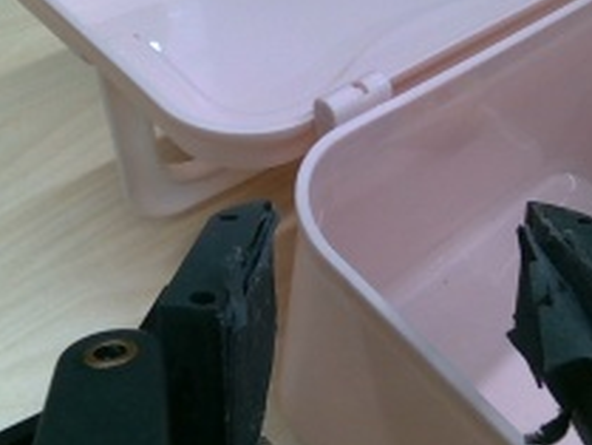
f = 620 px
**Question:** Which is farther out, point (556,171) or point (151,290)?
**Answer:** Point (556,171) sits farther back.

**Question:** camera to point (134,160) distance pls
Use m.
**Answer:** That's 0.233 m.

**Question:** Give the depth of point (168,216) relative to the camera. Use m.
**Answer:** Maybe 0.284 m.

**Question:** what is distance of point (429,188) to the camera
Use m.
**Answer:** Somewhere near 0.214 m.

